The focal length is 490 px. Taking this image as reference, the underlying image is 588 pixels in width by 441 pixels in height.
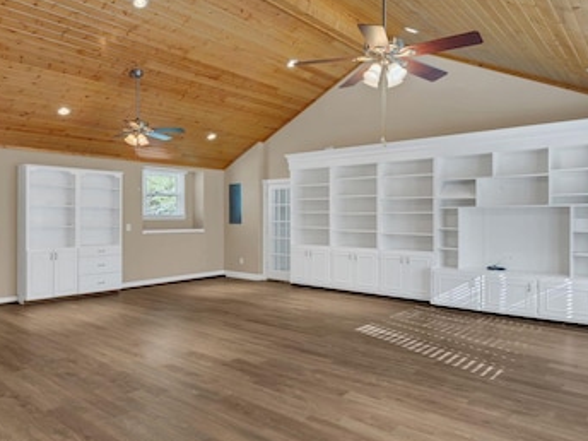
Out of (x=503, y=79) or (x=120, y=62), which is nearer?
(x=120, y=62)

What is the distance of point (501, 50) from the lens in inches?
205

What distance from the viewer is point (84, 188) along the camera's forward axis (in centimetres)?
814

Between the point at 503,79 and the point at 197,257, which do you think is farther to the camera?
the point at 197,257

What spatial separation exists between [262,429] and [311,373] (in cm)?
117

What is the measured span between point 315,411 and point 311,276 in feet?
17.8

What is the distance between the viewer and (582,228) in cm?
618

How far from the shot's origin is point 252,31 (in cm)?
606

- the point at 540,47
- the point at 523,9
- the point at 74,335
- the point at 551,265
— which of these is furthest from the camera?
the point at 551,265

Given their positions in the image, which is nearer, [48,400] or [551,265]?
[48,400]

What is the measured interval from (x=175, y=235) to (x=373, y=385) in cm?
656

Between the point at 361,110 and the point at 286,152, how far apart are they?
178cm

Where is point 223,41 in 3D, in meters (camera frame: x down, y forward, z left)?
(-2.24, 6.10, 0.90)

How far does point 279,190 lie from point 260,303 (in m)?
2.99

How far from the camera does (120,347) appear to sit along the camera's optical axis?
16.4ft

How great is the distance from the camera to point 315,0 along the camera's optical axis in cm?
507

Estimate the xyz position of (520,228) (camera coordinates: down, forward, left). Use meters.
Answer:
(0.10, 6.67, -3.01)

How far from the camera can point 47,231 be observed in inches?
308

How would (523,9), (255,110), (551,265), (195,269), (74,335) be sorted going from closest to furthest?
(523,9) → (74,335) → (551,265) → (255,110) → (195,269)

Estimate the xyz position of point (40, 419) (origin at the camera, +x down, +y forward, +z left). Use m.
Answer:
(1.34, 3.25, 1.72)

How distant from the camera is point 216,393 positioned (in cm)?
376

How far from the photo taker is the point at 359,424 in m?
3.25

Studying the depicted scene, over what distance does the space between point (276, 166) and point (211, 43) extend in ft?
13.2
